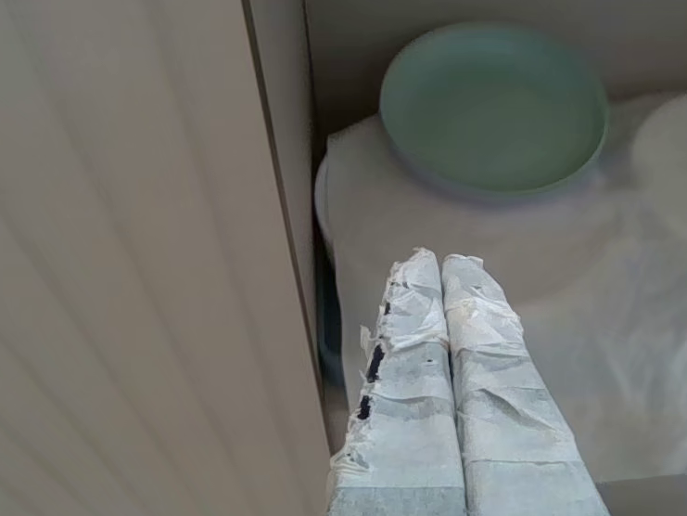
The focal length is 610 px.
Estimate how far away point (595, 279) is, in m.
0.455
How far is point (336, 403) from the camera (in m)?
0.445
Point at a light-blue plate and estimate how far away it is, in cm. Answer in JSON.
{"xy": [493, 96], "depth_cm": 56.6}
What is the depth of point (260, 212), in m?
0.267
